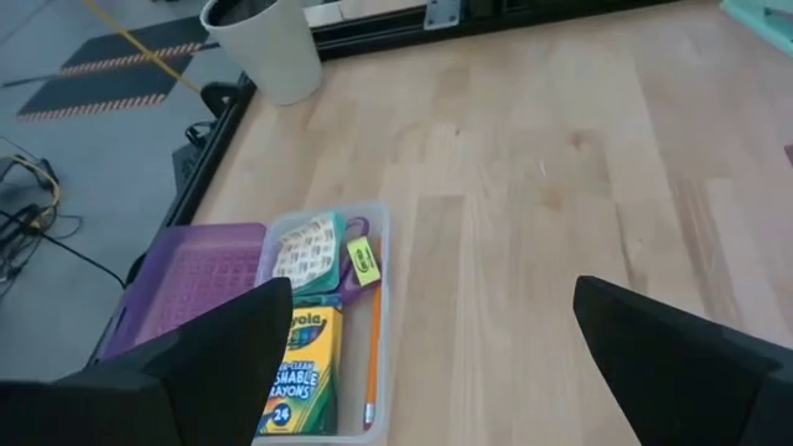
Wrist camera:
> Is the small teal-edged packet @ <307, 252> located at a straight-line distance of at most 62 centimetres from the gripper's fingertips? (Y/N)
Y
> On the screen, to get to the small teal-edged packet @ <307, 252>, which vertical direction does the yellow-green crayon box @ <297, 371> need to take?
up
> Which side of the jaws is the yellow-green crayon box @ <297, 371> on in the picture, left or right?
left
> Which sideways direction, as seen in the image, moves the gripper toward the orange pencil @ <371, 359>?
left
